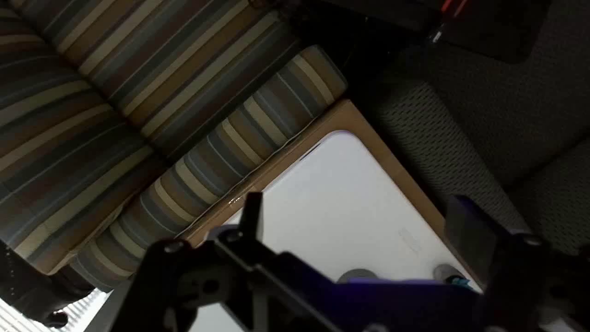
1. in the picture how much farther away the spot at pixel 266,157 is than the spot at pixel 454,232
The gap is 61.2 cm.
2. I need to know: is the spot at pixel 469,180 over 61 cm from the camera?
yes
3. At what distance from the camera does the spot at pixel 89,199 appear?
It's 70.9 cm away.
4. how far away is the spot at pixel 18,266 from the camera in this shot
The camera is 93.8 cm from the spot at pixel 18,266.
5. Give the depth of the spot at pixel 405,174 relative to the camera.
The spot at pixel 405,174 sits about 74.2 cm away.
